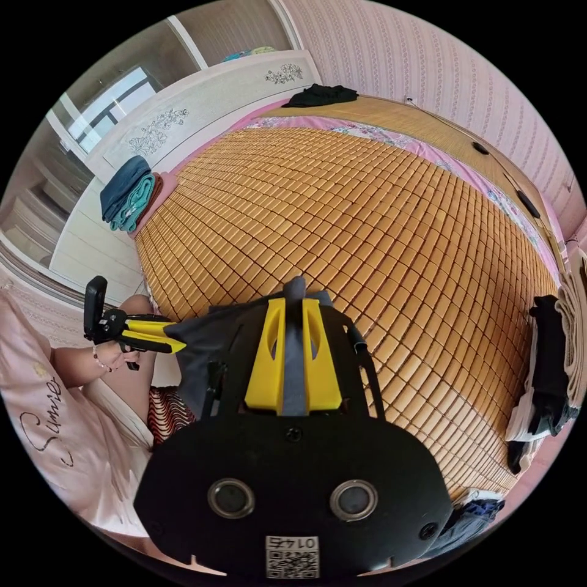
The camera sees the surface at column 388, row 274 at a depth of 23.9 cm.
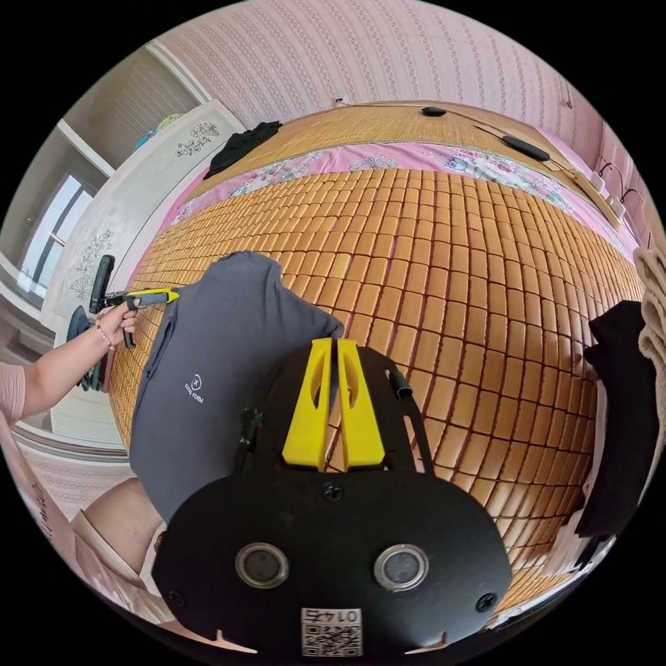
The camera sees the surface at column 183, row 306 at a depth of 31.2 cm.
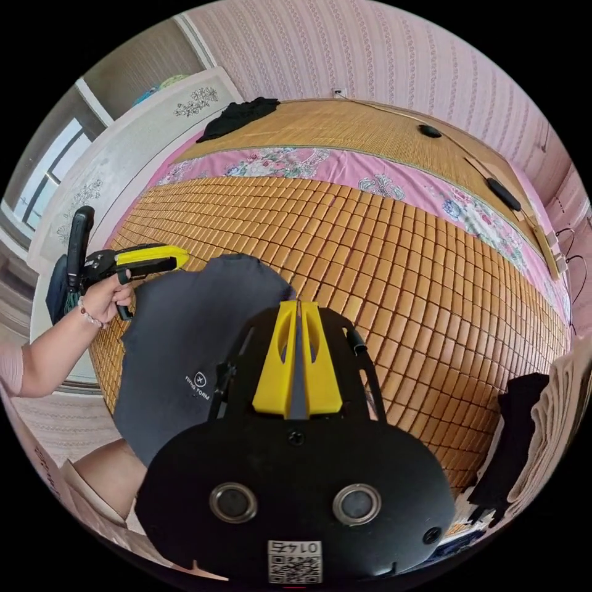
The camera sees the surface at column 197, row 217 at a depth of 36.5 cm.
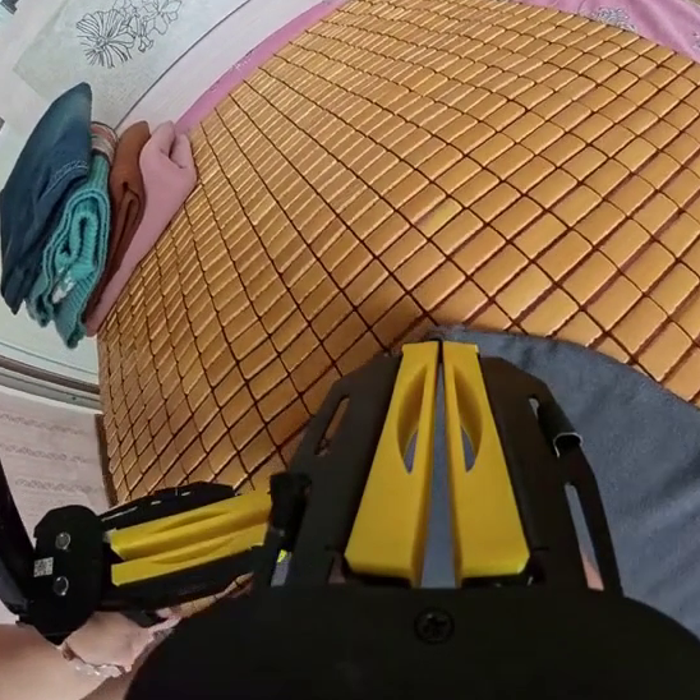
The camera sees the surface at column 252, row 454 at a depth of 28.1 cm.
